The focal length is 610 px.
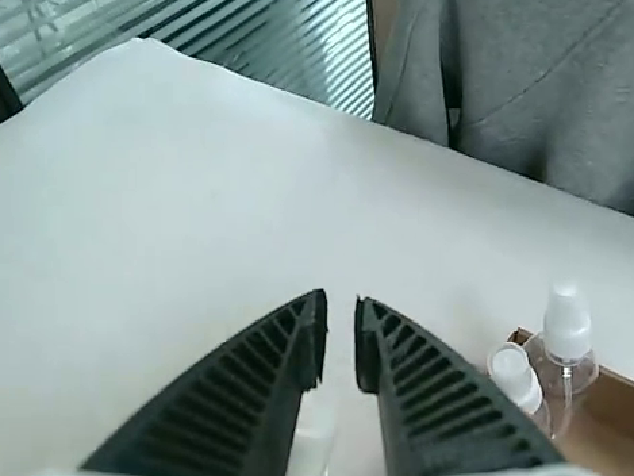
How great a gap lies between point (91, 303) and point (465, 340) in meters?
0.292

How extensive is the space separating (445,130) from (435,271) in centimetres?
19.9

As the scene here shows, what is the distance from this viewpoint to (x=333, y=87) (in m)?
1.389

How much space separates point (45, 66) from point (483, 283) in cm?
63.8

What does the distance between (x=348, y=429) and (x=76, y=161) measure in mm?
381

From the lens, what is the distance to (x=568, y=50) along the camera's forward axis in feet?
1.471

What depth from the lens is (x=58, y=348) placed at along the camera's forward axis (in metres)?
0.474

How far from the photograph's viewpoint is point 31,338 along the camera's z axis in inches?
19.00

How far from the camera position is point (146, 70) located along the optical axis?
70.2cm

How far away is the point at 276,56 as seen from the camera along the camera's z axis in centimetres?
117.5

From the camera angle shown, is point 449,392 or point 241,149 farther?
point 241,149

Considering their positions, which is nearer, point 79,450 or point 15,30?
point 79,450

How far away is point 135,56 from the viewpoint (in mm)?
724

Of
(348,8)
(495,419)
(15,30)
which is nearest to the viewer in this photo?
(495,419)

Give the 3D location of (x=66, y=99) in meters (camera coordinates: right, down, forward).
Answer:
(-0.269, -0.150, 0.679)

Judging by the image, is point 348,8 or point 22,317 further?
point 348,8

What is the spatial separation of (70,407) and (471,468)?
1.358ft

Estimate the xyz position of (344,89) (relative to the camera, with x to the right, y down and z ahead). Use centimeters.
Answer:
(6.4, -35.1, 142.7)

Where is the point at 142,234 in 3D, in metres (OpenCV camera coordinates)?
(-0.150, -0.003, 0.541)

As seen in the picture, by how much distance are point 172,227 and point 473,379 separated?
0.468m

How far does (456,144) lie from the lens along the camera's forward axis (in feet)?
2.041

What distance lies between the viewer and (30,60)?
787mm

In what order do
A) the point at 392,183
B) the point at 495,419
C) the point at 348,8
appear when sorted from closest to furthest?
the point at 495,419 < the point at 392,183 < the point at 348,8
